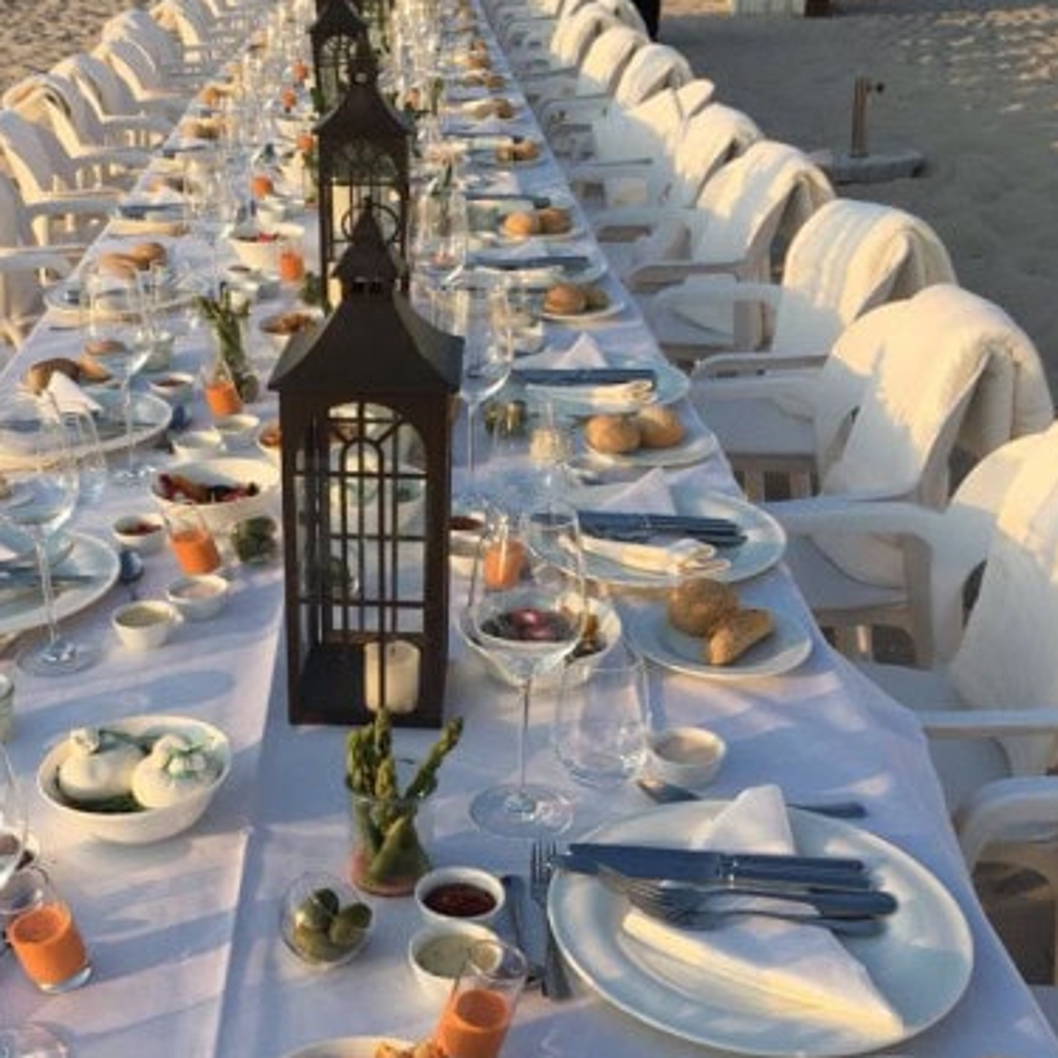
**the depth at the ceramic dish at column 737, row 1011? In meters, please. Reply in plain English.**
The distance between the lens and the ceramic dish at column 737, row 1011 is 1.25m.

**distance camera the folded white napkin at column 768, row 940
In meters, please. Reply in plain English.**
The camera is separated from the folded white napkin at column 768, row 940 by 1.28m.

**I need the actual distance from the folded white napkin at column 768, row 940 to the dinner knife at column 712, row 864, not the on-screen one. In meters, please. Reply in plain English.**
The folded white napkin at column 768, row 940 and the dinner knife at column 712, row 864 sit about 0.08m from each other.

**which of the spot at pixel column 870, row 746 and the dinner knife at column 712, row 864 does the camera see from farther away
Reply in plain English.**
Looking at the spot at pixel column 870, row 746 and the dinner knife at column 712, row 864, the one further back is the spot at pixel column 870, row 746.

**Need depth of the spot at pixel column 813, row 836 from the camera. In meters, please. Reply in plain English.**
The spot at pixel column 813, row 836 has a depth from the camera of 1.41m.

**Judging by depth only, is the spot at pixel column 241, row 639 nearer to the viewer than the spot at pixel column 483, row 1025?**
no

